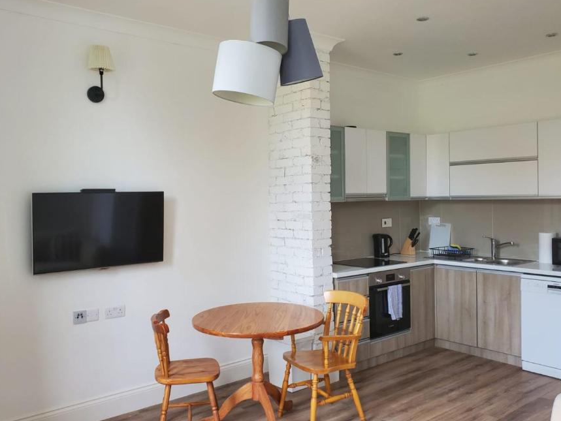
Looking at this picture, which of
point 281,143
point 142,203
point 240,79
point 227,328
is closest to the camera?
point 240,79

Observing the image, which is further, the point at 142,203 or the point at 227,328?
the point at 142,203

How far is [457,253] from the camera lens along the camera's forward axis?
5.45 m

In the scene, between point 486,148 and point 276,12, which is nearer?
point 276,12

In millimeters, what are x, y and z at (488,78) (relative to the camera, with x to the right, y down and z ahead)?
(2250, -1429, 5436)

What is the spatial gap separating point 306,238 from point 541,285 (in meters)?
2.12

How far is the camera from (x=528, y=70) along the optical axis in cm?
511

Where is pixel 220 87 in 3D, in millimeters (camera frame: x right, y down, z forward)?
(-219, -447, 1821)

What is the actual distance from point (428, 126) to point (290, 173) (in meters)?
2.47

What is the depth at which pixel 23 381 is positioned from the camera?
3.36m

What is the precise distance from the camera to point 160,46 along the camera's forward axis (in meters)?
3.98

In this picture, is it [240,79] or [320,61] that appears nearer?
[240,79]

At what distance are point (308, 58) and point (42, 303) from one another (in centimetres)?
259

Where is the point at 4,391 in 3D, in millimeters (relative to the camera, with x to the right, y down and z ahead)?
(-1819, 1199, 3286)

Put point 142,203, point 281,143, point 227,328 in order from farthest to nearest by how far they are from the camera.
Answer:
point 281,143 → point 142,203 → point 227,328

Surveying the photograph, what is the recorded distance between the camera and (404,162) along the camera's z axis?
213 inches

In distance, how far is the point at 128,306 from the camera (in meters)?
3.83

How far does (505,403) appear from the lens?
3.85 metres

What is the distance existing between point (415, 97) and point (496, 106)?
1.01 m

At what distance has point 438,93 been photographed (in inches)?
233

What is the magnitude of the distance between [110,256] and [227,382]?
5.08 feet

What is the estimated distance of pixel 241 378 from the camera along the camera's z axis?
442cm

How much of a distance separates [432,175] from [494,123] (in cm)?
84
